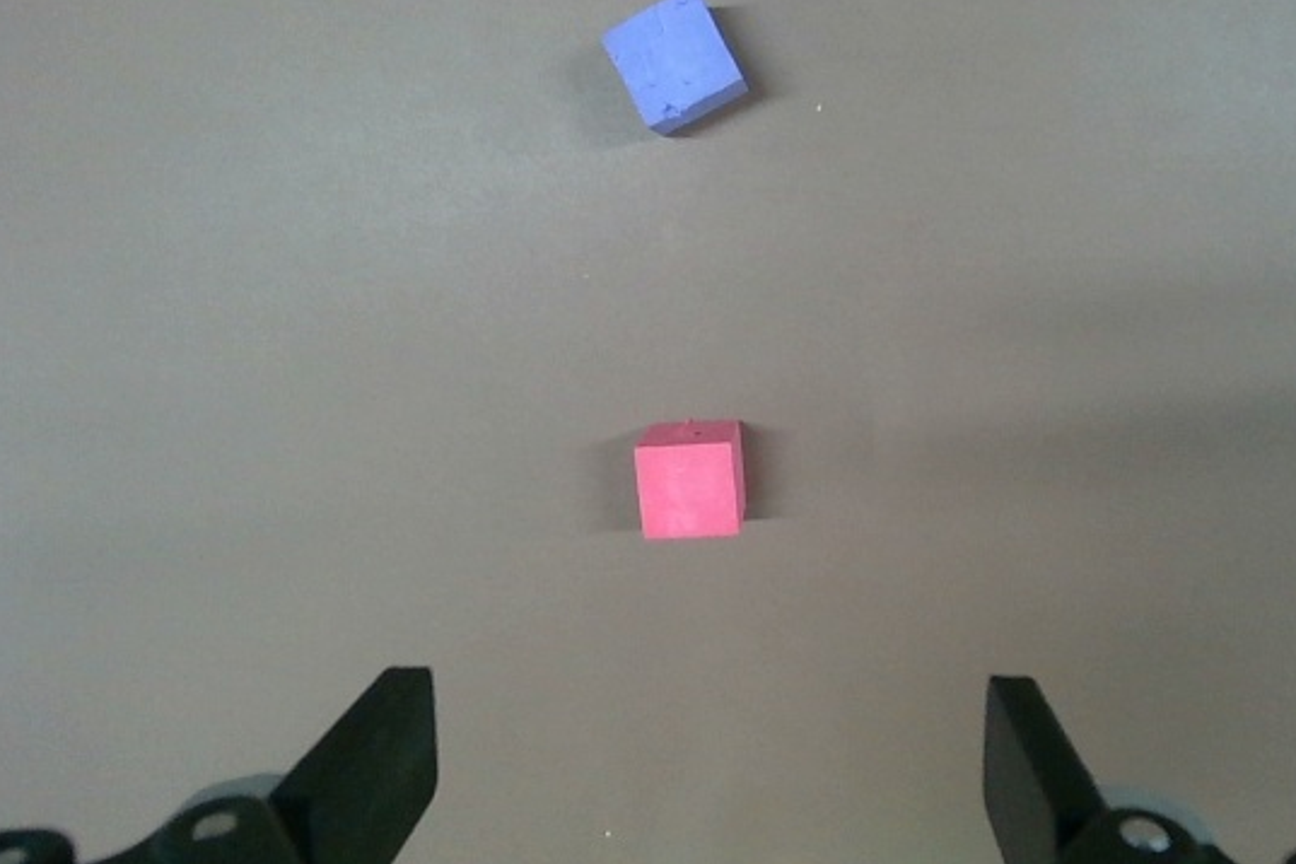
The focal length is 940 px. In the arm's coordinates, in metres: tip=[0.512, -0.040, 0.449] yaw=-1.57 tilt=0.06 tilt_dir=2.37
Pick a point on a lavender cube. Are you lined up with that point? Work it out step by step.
Lavender cube: pixel (672, 56)
Spot straight below the gripper: (785, 377)
Gap right in the picture ≈ -0.059 m
Gap up in the picture ≈ 0.193 m
Picture right, in the arm's axes = (cos(yaw), sin(yaw)) = (cos(-1.57), sin(-1.57)) = (0.001, -1.000)
Picture up, in the arm's axes = (-sin(yaw), cos(yaw)) = (1.000, 0.001)
Move = gap right · picture right + gap up · picture up = -0.059 · (0.001, -1.000) + 0.193 · (1.000, 0.001) = (0.193, 0.059) m
New position = tip + move = (0.512, -0.040) + (0.193, 0.059) = (0.705, 0.019) m
Distance to move = √(0.193² + 0.059²) = 0.202 m
Lined up (within 0.02 m)? 0.202 ≥ 0.02, so no
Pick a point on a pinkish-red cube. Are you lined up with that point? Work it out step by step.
Pinkish-red cube: pixel (693, 481)
Spot straight below the gripper: (785, 377)
Gap right in the picture ≈ -0.055 m
Gap up in the picture ≈ -0.055 m
Picture right, in the arm's axes = (cos(yaw), sin(yaw)) = (cos(-1.57), sin(-1.57)) = (0.001, -1.000)
Picture up, in the arm's axes = (-sin(yaw), cos(yaw)) = (1.000, 0.001)
Move = gap right · picture right + gap up · picture up = -0.055 · (0.001, -1.000) + (-0.055) · (1.000, 0.001) = (-0.055, 0.055) m
New position = tip + move = (0.512, -0.040) + (-0.055, 0.055) = (0.457, 0.015) m
Distance to move = √((-0.055)² + 0.055²) = 0.078 m
Lined up (within 0.02 m)? 0.078 ≥ 0.02, so no
